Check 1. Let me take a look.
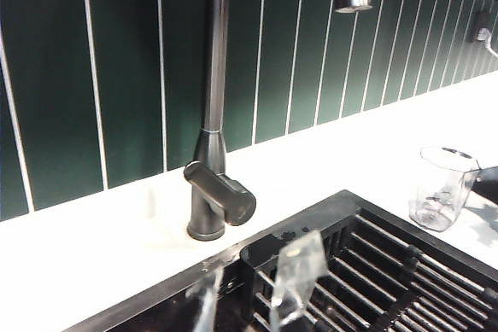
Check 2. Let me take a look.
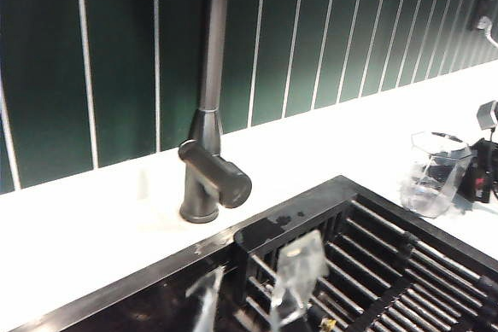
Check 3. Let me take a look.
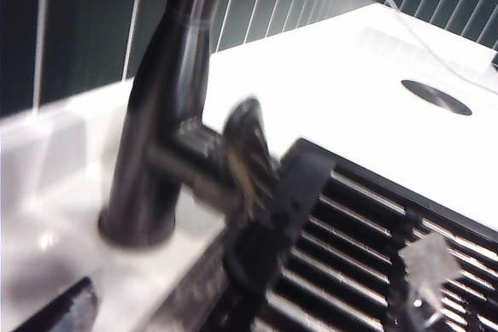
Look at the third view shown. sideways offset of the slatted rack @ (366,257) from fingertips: right by 9.9 cm
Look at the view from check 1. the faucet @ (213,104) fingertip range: 34.1 cm
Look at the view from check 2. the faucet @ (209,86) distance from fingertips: 33.1 cm
